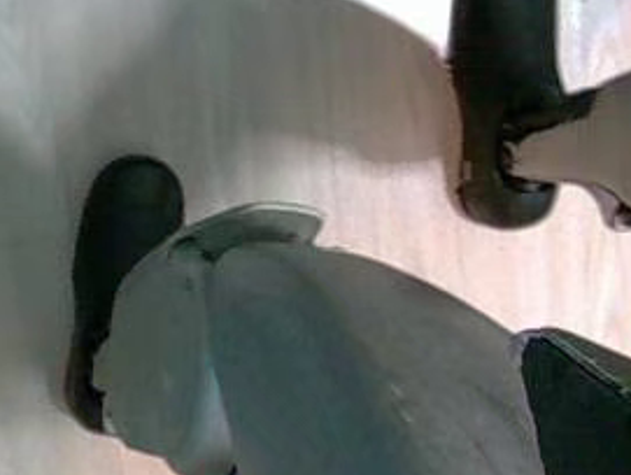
Say the depth of the spot at pixel [371, 64].
Options: 29.8 centimeters | 63.8 centimeters
63.8 centimeters
What's the range from the camera to the spot at pixel [247, 185]?
Options: 102.0 centimeters | 64.0 centimeters | 40.1 centimeters | 25.2 centimeters
64.0 centimeters
How far away from the viewer does the spot at pixel [275, 12] sit?
Options: 61.2 centimeters | 121.0 centimeters
61.2 centimeters
Give the 3D distance separating the spot at pixel [208, 161] and the spot at pixel [371, 64].
Options: 6.4 centimeters | 12.7 centimeters
12.7 centimeters
Please give distance of the spot at pixel [357, 15] from the spot at pixel [592, 1].
Options: 16.2 centimeters | 28.5 centimeters | 49.9 centimeters
16.2 centimeters
Tell me if the spot at pixel [208, 161] is beyond 30 centimeters from the camera.
Options: Yes | No
Yes
Give me the range from the camera to the spot at pixel [592, 1].
Options: 236.6 centimeters | 125.2 centimeters | 66.2 centimeters | 35.0 centimeters
66.2 centimeters
